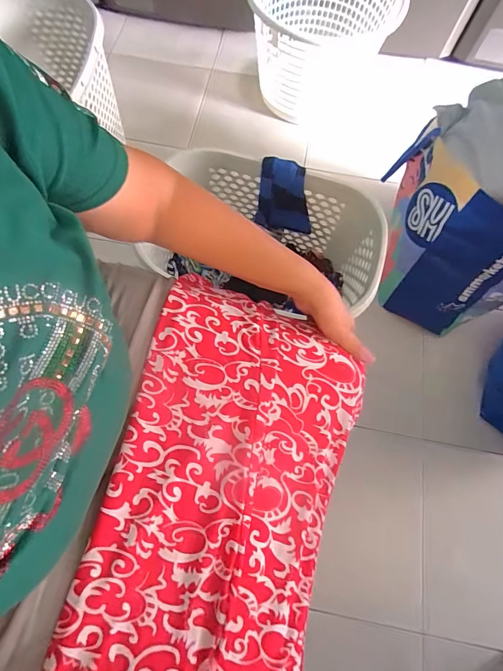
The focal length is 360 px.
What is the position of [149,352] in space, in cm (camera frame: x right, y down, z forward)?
(-11.7, 1.7, 41.0)

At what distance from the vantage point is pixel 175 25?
4.220 feet

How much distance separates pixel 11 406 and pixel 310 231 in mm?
743

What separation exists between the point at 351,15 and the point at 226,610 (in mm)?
1592

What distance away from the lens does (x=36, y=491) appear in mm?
255

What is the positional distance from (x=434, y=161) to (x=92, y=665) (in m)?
0.97

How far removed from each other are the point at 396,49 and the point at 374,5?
33.0 centimetres

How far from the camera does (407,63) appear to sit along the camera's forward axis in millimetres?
1392

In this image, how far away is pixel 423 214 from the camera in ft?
2.73

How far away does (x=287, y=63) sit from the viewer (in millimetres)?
1071

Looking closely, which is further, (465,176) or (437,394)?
(437,394)

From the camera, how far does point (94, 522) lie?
0.37m

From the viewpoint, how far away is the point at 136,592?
1.181ft

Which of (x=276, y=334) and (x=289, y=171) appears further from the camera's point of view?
(x=289, y=171)

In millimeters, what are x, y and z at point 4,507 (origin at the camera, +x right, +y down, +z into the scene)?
(-147, 101, 218)

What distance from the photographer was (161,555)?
37.8 cm

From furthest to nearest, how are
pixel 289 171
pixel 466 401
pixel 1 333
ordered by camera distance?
pixel 466 401 > pixel 289 171 > pixel 1 333

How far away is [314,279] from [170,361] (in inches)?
7.75

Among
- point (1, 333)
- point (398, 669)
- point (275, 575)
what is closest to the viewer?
point (1, 333)

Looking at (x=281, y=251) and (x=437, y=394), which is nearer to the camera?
(x=281, y=251)

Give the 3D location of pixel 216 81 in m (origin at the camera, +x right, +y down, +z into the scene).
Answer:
(-0.138, -0.973, 1.324)

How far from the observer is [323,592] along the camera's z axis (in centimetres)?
84.5

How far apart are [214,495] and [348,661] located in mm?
690
